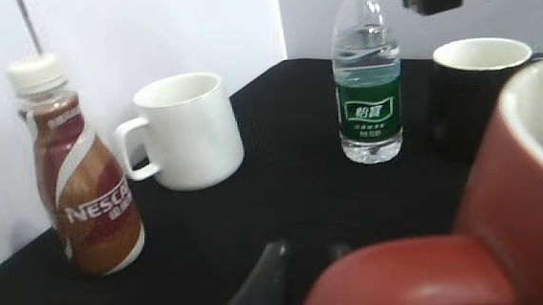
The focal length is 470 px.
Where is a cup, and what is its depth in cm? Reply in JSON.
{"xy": [185, 119], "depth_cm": 41.8}
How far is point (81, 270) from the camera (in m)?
0.351
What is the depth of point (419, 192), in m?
0.393
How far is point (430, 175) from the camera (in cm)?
41.4
